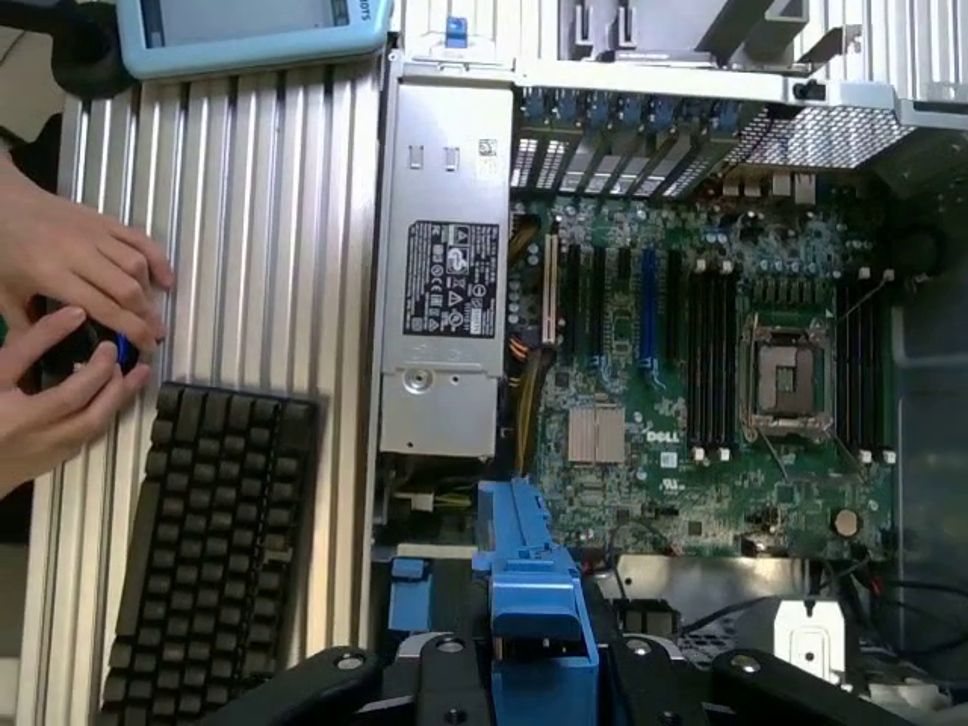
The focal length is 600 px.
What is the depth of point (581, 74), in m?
0.336
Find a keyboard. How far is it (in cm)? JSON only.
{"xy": [230, 468], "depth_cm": 44.8}
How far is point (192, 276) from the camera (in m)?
0.494
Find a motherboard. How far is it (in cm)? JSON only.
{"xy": [717, 416], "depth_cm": 47.7}
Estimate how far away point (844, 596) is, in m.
0.475
